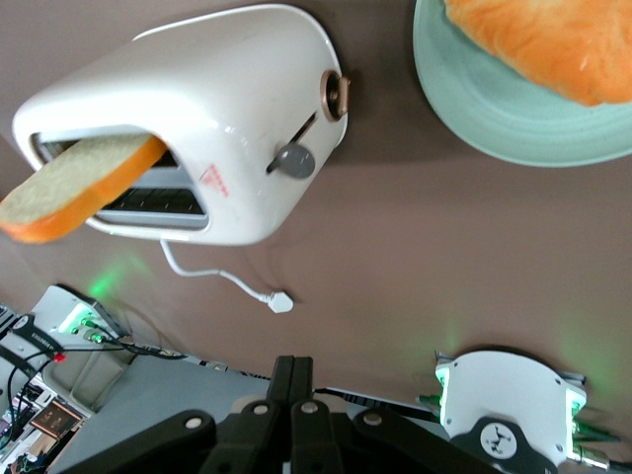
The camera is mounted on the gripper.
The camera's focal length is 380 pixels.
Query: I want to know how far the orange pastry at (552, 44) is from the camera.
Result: about 225mm
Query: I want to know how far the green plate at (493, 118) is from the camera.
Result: about 301mm
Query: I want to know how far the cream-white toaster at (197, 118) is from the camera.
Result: about 212mm
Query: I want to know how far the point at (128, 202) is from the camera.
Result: about 322mm
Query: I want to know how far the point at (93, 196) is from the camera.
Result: about 225mm
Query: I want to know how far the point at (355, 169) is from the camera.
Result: about 396mm
